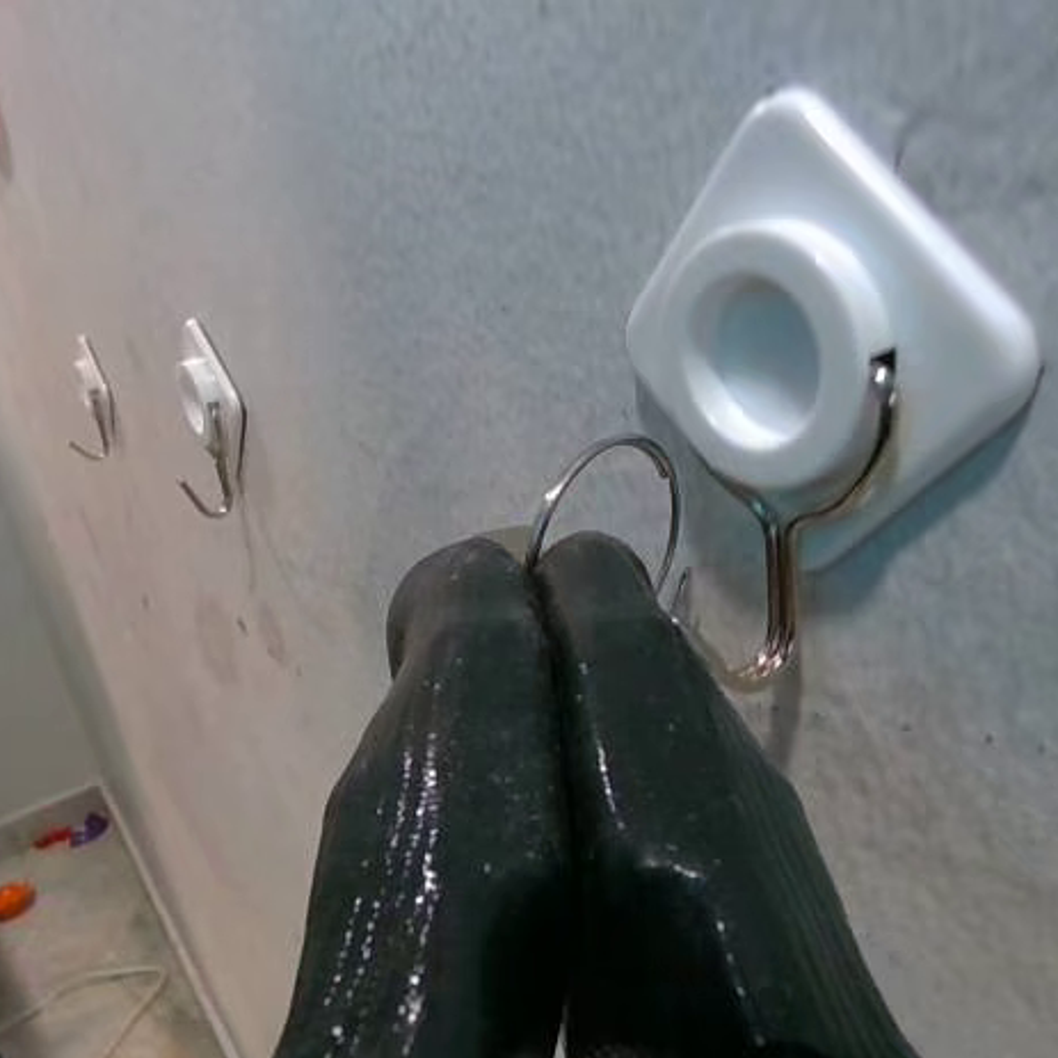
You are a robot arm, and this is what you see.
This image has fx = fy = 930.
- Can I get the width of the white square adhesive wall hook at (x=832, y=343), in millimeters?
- 41 mm
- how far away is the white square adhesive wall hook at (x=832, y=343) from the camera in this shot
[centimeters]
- 9 cm
